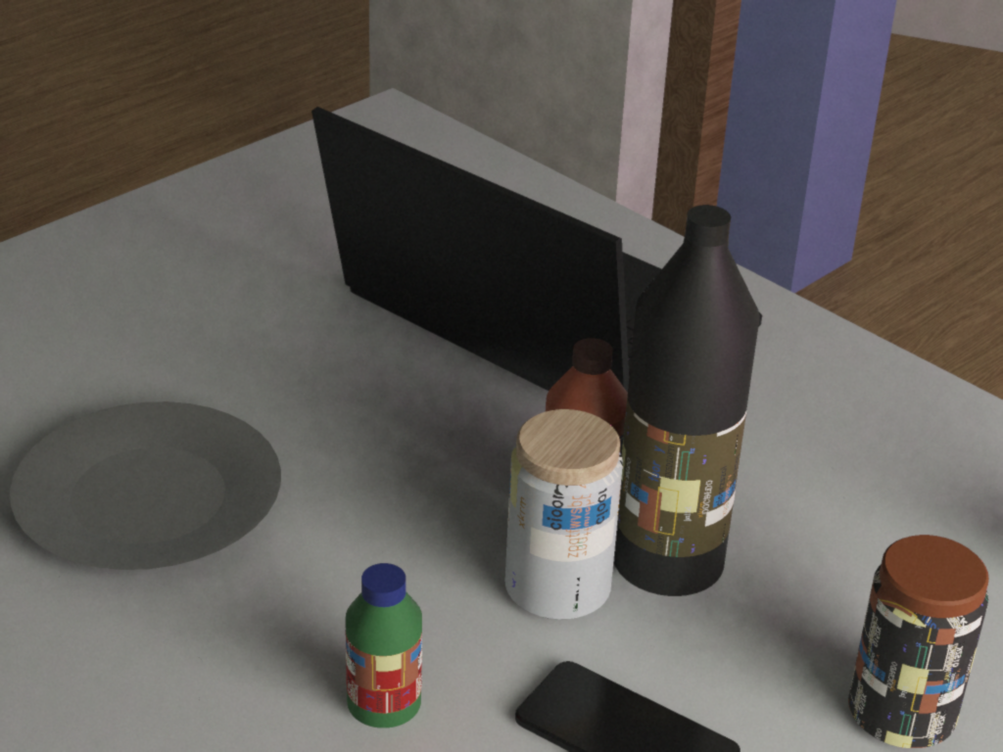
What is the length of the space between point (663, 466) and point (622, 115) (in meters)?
1.295

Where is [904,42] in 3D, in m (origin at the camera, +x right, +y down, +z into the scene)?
(0.930, -0.770, 4.144)

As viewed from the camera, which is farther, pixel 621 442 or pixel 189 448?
pixel 189 448

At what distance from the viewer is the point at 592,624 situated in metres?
1.347

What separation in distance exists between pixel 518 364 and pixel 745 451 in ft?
0.710

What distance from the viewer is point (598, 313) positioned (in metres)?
1.468

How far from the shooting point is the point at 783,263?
321.8 centimetres

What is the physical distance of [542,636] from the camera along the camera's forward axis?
1.334 metres

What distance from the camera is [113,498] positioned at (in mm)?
1439

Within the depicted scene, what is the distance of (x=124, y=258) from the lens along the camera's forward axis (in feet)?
5.713

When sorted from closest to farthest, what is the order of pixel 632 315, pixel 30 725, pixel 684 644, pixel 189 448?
pixel 30 725 → pixel 684 644 → pixel 189 448 → pixel 632 315

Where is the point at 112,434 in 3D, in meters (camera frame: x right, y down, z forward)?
(-0.324, 0.049, 1.497)

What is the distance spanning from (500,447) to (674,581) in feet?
0.732

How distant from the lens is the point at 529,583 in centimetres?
133.1

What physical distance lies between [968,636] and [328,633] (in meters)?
0.459

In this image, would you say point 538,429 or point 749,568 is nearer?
point 538,429

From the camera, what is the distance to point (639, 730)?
124.9cm
